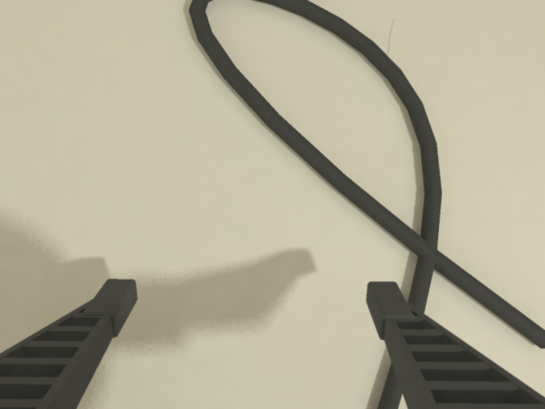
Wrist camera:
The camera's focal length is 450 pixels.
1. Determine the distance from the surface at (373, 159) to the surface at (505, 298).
That's roughly 2.9 inches.
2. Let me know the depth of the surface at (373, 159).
Estimated at 7.0 inches.
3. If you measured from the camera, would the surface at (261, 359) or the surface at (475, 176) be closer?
The surface at (261, 359) is closer to the camera.
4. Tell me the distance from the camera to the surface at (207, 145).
6.6 inches or so.
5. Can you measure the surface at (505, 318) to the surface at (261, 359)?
3.6 inches
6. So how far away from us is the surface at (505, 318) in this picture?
It's about 6.5 inches away.
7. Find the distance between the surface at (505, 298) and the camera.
It's 6.7 inches away.
